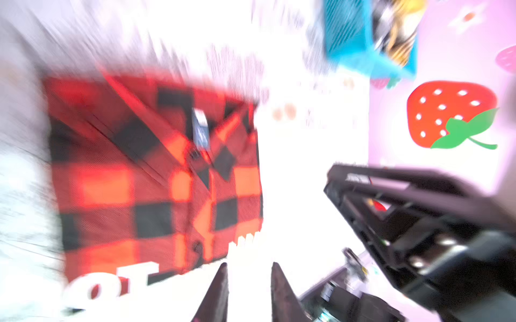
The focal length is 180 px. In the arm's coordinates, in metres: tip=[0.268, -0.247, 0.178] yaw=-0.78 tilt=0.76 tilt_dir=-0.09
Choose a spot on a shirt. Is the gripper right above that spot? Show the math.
Shirt: at (156, 200)
Spot straight below the gripper: (173, 209)
Offset right in the picture ≈ -0.018 m
Offset up in the picture ≈ 0.013 m
Picture right, in the arm's axes = (cos(yaw), sin(yaw)) = (cos(-0.78), sin(-0.78)) = (0.711, -0.703)
Picture up, in the arm's axes = (-sin(yaw), cos(yaw)) = (0.703, 0.711)
Move = offset right * picture right + offset up * picture up = -0.018 * (0.711, -0.703) + 0.013 * (0.703, 0.711) = (-0.004, 0.022) m
New position = tip + move = (0.268, -0.247) + (-0.004, 0.022) = (0.264, -0.225) m
Distance to move = sqrt((-0.004)^2 + 0.022^2) = 0.022 m
Lined up (within 0.02 m)? 0.022 >= 0.02, so no
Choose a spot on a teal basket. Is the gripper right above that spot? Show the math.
Teal basket: at (350, 49)
Spot straight below the gripper: (173, 209)
Offset right in the picture ≈ 0.323 m
Offset up in the picture ≈ 0.265 m
Picture right, in the arm's axes = (cos(yaw), sin(yaw)) = (cos(-0.78), sin(-0.78)) = (0.711, -0.703)
Picture up, in the arm's axes = (-sin(yaw), cos(yaw)) = (0.703, 0.711)
Move = offset right * picture right + offset up * picture up = 0.323 * (0.711, -0.703) + 0.265 * (0.703, 0.711) = (0.416, -0.039) m
New position = tip + move = (0.268, -0.247) + (0.416, -0.039) = (0.684, -0.286) m
Distance to move = sqrt(0.416^2 + (-0.039)^2) = 0.418 m
Lined up (within 0.02 m)? 0.418 >= 0.02, so no
